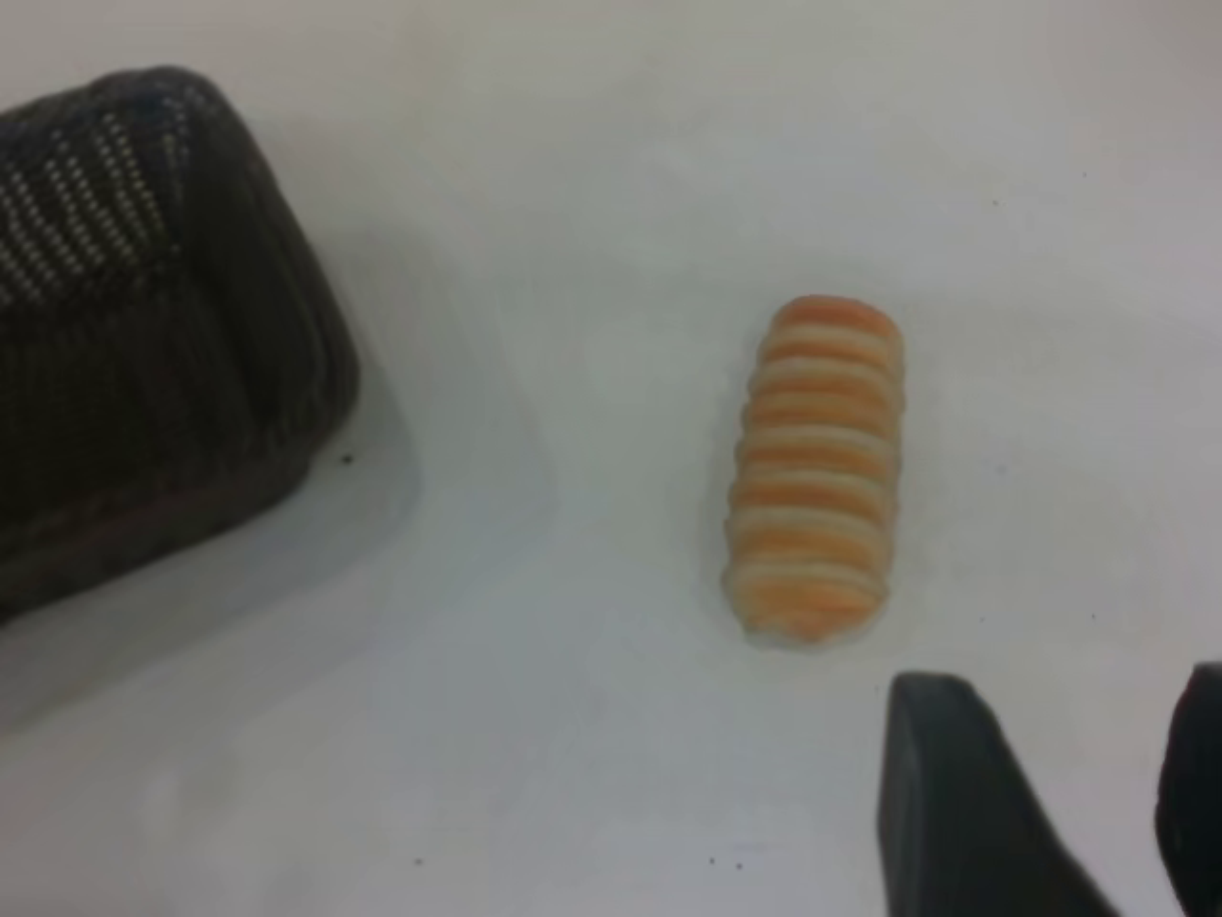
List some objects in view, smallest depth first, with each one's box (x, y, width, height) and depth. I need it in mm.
- orange striped bread: [726, 296, 177, 344]; 434 mm
- dark brown basket: [0, 69, 359, 552]; 499 mm

